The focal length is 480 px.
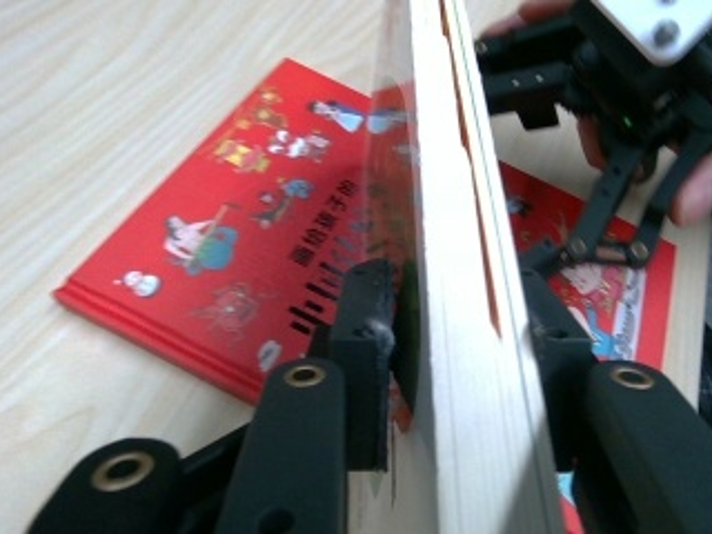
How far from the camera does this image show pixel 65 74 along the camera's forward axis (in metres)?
0.27

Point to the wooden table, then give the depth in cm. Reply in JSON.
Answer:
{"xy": [58, 123], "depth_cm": 24.9}

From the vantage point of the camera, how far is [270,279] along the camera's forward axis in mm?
209

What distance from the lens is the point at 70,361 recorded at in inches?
7.57

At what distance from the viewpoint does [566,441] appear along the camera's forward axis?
0.08 meters

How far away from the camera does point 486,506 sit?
6.0 cm

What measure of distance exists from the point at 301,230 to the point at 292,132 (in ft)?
0.20

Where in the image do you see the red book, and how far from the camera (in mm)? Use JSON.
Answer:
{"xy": [225, 256], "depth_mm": 211}

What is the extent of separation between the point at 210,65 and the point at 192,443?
0.691ft

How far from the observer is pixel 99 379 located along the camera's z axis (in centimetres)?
19.0

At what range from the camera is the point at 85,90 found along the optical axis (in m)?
0.26

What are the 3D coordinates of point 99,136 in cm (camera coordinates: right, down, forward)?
(-12.7, -6.5, 24.8)

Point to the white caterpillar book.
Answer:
(459,277)

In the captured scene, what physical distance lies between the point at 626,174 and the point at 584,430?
0.484ft

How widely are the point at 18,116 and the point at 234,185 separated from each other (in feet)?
0.38

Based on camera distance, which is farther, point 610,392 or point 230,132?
point 230,132

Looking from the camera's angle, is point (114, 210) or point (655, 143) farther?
point (114, 210)

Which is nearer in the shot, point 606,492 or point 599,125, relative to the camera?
point 606,492

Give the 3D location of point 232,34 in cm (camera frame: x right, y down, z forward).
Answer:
(-7.5, -14.4, 30.3)

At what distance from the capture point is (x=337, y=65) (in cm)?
30.2
